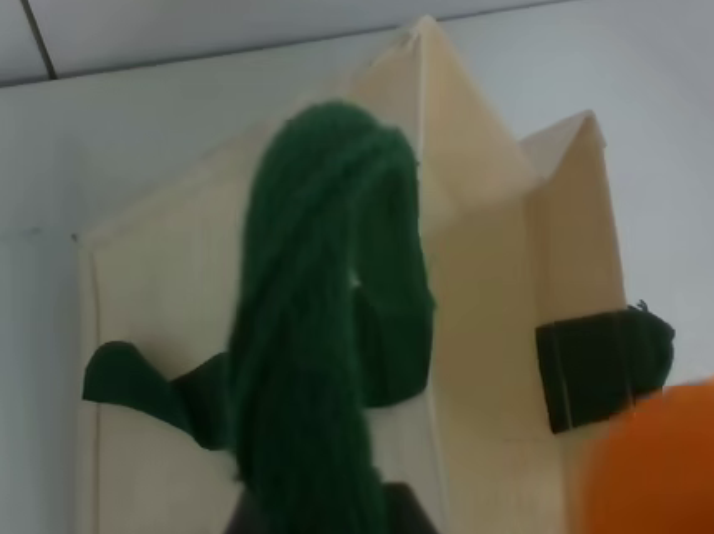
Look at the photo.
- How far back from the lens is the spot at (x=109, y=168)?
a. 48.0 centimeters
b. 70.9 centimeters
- a.
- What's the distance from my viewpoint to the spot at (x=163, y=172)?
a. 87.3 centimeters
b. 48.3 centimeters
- b.
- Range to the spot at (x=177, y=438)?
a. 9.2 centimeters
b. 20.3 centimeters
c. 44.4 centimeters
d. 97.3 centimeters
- c.
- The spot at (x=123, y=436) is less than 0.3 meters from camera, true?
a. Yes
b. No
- b.
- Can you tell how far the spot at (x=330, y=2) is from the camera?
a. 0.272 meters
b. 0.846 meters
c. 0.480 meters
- c.
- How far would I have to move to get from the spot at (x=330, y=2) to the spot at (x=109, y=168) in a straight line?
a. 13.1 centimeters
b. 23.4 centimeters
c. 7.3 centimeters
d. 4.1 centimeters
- a.
